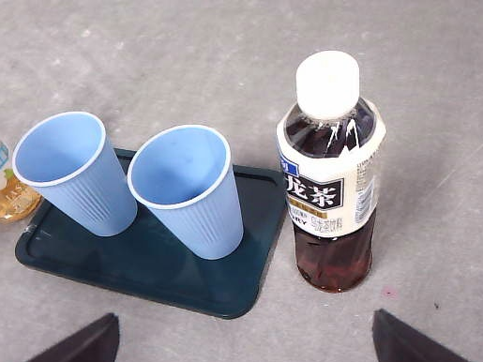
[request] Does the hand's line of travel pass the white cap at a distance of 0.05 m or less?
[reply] No
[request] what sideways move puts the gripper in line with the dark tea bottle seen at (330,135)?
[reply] Right 0.044 m
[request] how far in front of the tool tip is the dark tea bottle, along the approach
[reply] 0.118 m
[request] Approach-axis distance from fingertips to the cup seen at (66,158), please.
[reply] 0.301 m
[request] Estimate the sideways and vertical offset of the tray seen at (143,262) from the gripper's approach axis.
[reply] Left 0.101 m; down 0.113 m
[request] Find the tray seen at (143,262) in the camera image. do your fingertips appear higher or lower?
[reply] Lower
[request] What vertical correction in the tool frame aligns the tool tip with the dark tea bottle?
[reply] Up 0.035 m
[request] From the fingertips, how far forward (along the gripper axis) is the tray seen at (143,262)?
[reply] 0.268 m
